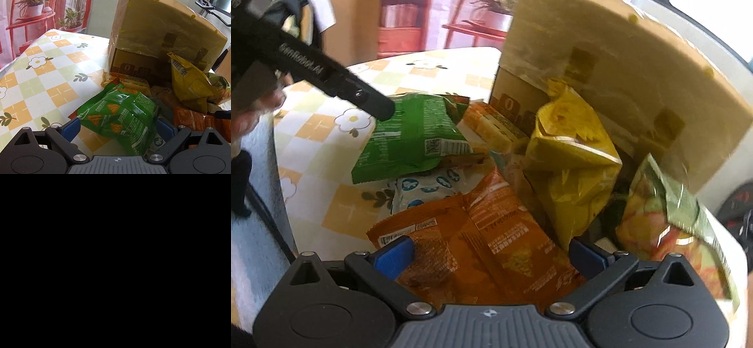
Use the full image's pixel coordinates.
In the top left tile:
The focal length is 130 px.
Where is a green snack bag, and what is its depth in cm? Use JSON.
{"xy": [120, 114], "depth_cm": 16.1}
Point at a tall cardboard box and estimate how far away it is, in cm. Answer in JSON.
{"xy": [155, 28], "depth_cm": 22.5}
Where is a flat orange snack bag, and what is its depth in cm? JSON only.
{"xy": [199, 120], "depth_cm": 18.6}
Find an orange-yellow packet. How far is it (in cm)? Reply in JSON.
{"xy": [132, 82], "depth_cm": 27.6}
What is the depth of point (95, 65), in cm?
33.3
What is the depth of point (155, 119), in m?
0.178
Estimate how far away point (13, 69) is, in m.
0.248
